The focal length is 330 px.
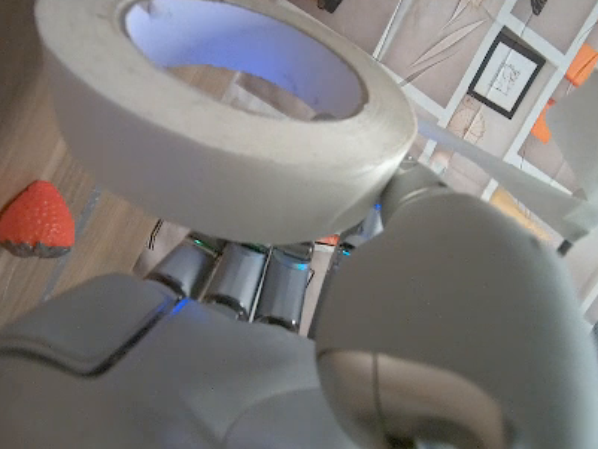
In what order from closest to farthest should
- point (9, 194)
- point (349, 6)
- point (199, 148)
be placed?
point (199, 148) < point (9, 194) < point (349, 6)

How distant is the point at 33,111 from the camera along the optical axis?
19.7cm

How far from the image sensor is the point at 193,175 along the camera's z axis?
2.95 inches

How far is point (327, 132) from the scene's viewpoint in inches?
3.44

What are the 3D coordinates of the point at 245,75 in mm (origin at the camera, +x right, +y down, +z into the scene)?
(-94, -238, 590)

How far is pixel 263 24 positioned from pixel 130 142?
0.093m

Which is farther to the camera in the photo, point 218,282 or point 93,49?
point 218,282

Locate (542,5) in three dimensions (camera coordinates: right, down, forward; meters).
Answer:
(0.413, -0.343, 0.596)

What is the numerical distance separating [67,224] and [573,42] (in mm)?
797

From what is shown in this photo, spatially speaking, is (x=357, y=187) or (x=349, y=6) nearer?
(x=357, y=187)

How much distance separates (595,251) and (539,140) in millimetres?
245

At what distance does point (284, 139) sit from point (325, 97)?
68mm

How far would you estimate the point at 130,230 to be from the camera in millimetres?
464

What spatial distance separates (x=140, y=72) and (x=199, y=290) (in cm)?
6.3

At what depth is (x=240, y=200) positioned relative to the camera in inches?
3.09

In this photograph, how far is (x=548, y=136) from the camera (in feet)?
2.051

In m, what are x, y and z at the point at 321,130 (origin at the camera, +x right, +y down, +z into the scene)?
(0.006, -0.022, 0.087)

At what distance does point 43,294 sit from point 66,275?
0.029 meters

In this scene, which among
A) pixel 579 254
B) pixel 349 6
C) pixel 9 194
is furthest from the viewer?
pixel 579 254

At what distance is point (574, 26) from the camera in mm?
603

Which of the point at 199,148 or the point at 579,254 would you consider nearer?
the point at 199,148

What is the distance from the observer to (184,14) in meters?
0.125

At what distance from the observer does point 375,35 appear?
0.582 metres
